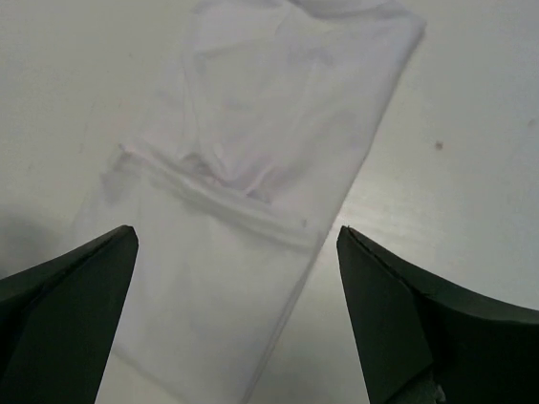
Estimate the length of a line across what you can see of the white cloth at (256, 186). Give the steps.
Physical size ≈ 20.8 cm
Edge pixels: (141, 130), (331, 223)
Size in the image = sqrt((331 - 141)^2 + (223 - 130)^2) = 212 px
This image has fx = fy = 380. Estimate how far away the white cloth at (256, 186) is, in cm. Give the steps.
Distance from the camera = focal length * physical size / size in the image = 380 * 20.8 / 212 = 37.3 cm
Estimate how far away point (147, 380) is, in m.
0.323
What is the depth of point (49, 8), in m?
0.441
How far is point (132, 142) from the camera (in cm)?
37.8
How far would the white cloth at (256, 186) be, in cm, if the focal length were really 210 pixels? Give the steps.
Distance from the camera = focal length * physical size / size in the image = 210 * 20.8 / 212 = 20.6 cm
